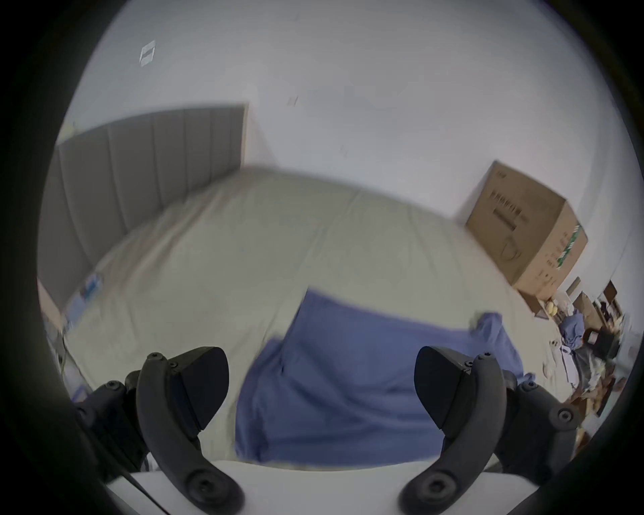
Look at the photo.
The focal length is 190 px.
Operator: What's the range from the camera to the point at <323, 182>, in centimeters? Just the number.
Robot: 91.5
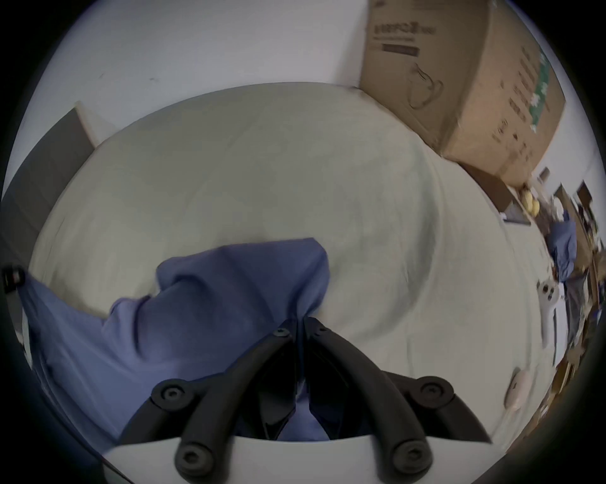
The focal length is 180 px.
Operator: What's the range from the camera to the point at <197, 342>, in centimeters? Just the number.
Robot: 9.8
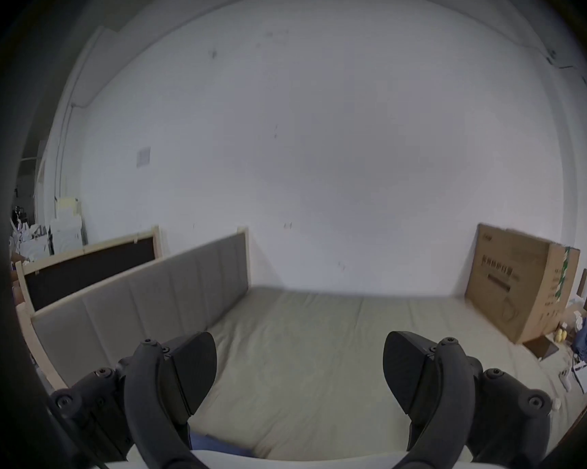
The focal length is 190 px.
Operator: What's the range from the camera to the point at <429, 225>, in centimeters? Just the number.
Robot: 96.2
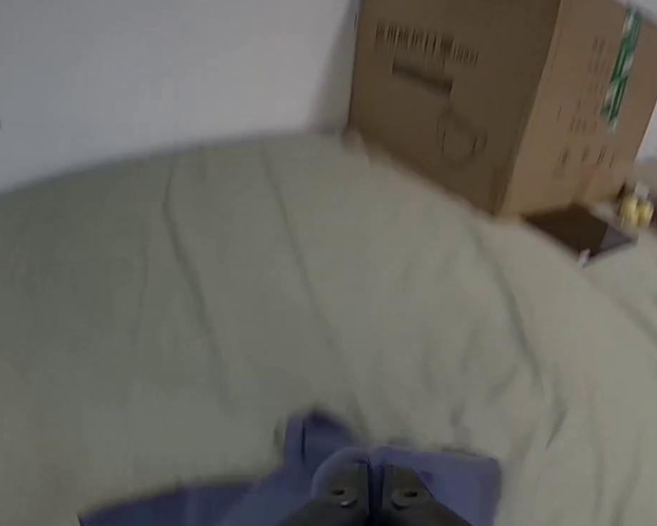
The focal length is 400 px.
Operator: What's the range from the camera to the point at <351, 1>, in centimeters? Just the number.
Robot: 93.5
